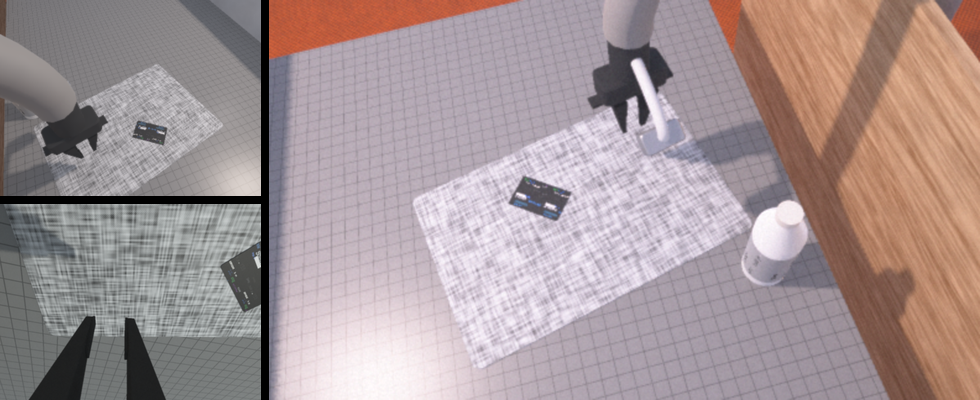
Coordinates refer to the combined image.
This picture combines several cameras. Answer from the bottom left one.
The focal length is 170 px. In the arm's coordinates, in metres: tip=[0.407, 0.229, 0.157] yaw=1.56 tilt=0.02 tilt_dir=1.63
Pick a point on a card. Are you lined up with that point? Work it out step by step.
Card: at (257, 274)
Where the gripper would land: (113, 272)
Gap right in the picture ≈ 0.163 m
Gap up in the picture ≈ 0.006 m
Picture right, in the arm's axes = (cos(yaw), sin(yaw)) = (cos(1.56), sin(1.56)) = (0.011, 1.000)
Picture up, in the arm's axes = (-sin(yaw), cos(yaw)) = (-1.000, 0.011)
Move = gap right · picture right + gap up · picture up = 0.163 · (0.011, 1.000) + 0.006 · (-1.000, 0.011) = (-0.004, 0.163) m
New position = tip + move = (0.407, 0.229) + (-0.004, 0.163) = (0.403, 0.392) m
Distance to move = √((-0.004)² + 0.163²) = 0.163 m
Lined up (within 0.02 m)? 0.163 ≥ 0.02, so no
